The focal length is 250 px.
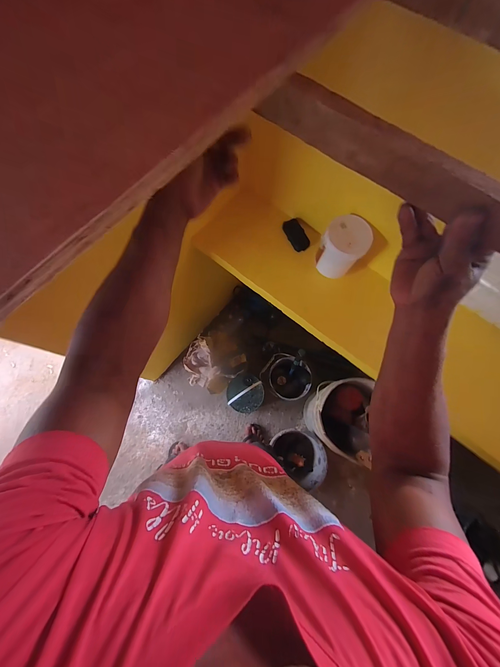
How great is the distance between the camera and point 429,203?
0.801 feet

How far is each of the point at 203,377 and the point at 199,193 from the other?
40.25 inches

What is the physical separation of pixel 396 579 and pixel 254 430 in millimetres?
1128

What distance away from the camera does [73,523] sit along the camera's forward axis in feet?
0.547

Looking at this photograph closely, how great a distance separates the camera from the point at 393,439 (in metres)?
0.318

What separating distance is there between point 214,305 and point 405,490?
1.239 metres

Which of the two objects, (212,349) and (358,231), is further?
(212,349)

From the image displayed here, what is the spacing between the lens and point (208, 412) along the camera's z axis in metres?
1.354

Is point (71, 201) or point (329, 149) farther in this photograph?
point (329, 149)

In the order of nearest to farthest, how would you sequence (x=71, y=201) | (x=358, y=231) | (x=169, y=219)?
(x=71, y=201) < (x=169, y=219) < (x=358, y=231)

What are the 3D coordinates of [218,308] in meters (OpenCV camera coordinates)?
(-0.179, -0.142, 1.460)

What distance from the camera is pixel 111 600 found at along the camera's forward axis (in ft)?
0.464

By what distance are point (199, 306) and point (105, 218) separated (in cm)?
117.7

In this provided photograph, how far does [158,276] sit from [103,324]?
0.282 feet

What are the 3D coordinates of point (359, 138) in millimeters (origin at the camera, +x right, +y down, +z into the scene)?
(102, -184, 238)

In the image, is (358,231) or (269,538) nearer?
(269,538)

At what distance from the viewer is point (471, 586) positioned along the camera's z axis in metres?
0.210

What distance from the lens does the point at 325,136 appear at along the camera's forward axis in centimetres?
25.5

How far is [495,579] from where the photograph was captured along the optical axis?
0.975m

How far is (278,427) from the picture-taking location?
132.4cm

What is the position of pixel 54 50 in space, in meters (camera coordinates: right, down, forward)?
(-0.166, -0.240, 0.216)

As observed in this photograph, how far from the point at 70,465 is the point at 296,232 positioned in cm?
79.2

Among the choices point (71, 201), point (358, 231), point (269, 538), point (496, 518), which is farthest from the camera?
point (496, 518)
